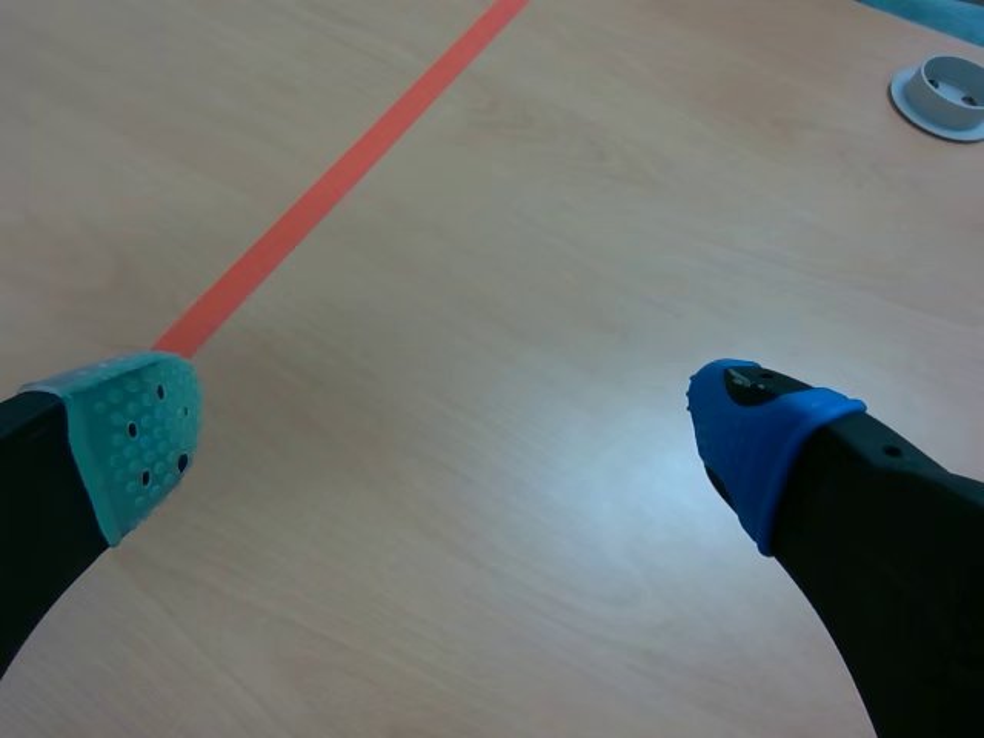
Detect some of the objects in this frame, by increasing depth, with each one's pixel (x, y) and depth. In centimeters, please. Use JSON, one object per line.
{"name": "red tape strip", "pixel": [219, 303], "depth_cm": 32.3}
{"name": "gray plastic cable grommet", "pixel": [943, 96], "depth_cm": 42.1}

